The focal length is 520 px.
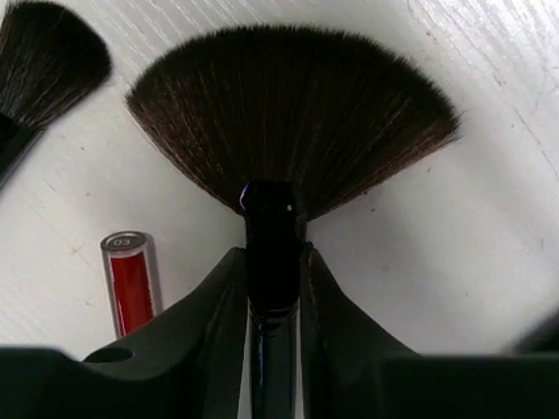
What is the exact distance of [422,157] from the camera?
132 millimetres

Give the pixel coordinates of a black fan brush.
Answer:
(290,116)

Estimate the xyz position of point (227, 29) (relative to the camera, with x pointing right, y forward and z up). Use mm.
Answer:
(-13, 126, 44)

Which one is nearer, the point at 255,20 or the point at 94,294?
the point at 255,20

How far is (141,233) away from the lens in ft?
0.505

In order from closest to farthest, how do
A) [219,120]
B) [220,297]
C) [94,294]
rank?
[220,297] → [219,120] → [94,294]

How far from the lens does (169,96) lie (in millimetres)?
134

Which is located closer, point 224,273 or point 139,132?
point 224,273

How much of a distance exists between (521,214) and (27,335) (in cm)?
16.2

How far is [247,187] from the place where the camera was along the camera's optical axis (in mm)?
133

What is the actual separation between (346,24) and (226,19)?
0.096 ft

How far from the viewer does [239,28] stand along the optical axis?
0.126m

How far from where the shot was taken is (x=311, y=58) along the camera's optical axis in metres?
0.125

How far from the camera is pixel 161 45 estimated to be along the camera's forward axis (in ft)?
0.428

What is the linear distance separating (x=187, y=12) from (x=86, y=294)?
94 millimetres

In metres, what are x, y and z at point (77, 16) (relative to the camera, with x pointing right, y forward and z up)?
(-0.050, 0.129, 0.048)

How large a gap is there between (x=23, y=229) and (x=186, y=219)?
53 mm

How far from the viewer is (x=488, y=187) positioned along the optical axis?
133mm
